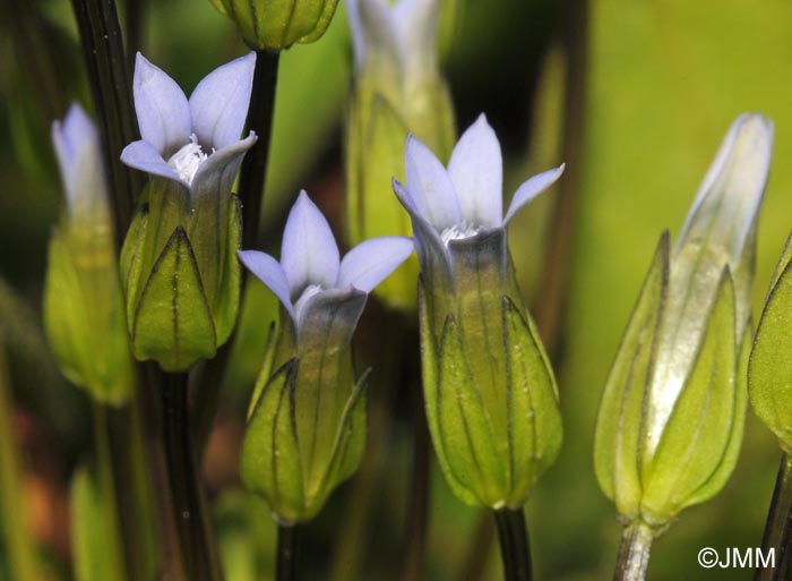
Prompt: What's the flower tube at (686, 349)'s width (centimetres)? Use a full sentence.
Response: The real-world width of the flower tube at (686, 349) is close to 0.4cm.

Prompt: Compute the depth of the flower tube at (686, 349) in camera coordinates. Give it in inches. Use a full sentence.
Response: The estimated depth of the flower tube at (686, 349) from the camera is 2.0in.

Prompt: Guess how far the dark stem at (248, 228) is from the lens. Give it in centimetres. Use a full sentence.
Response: Relative to the camera, the dark stem at (248, 228) sits at a depth of 5.2cm.

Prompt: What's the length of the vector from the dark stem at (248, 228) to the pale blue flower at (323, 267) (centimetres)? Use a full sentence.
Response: From the dark stem at (248, 228) to the pale blue flower at (323, 267) it is 0.4cm.

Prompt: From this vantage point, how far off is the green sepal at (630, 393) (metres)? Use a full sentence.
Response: The distance from the camera to the green sepal at (630, 393) is 0.051m.

